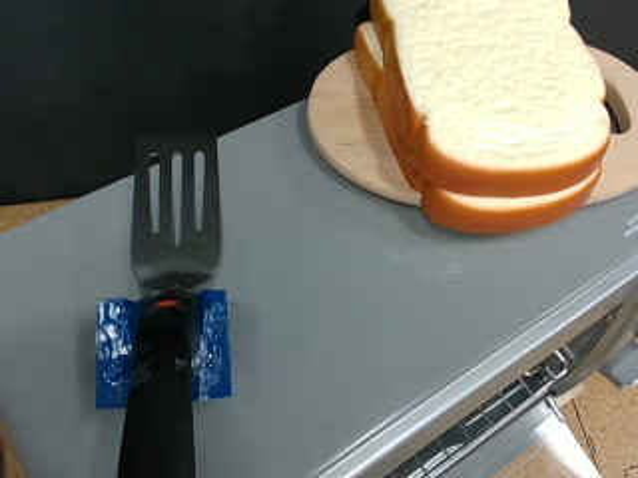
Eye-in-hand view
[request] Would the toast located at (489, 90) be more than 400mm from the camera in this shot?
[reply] No.
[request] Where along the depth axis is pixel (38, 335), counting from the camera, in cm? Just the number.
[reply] 27.4
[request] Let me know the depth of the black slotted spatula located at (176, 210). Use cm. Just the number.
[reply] 30.7
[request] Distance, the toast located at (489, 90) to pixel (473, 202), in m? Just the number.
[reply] 0.055
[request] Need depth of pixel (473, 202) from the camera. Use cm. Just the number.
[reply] 28.8
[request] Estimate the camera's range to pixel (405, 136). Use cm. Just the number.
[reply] 29.6
